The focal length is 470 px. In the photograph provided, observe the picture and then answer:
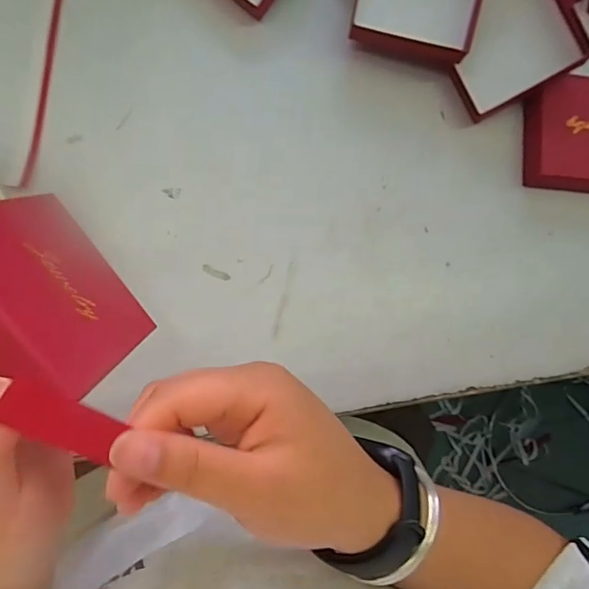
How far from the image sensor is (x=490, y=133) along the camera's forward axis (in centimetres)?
41.1

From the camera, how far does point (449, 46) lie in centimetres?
37.9

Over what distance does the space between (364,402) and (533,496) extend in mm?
1054

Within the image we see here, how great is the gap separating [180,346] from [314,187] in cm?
16.4

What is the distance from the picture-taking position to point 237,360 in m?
0.35

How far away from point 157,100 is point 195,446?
0.30 m

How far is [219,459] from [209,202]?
0.25 m

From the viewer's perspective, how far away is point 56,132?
0.35m

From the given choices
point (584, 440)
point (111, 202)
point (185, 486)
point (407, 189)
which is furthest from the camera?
point (584, 440)

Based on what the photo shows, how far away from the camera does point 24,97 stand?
0.35m

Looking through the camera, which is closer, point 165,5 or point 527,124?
point 165,5

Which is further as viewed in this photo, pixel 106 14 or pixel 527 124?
pixel 527 124

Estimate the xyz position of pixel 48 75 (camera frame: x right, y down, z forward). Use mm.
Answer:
(-187, -165, 358)

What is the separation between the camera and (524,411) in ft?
3.89

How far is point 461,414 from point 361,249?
0.93 m

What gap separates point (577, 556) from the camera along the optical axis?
269 millimetres

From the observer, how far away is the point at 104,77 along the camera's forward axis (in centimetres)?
36.3

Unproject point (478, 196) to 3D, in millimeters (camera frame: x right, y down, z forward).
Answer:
(151, -80, 400)

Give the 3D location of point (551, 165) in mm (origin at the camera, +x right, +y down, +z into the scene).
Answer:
(205, -102, 392)

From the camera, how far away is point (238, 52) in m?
0.38

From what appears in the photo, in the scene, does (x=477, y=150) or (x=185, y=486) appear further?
(x=477, y=150)

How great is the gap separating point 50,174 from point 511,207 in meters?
0.37

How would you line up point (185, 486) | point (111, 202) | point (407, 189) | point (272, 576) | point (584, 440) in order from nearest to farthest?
point (185, 486) < point (272, 576) < point (111, 202) < point (407, 189) < point (584, 440)
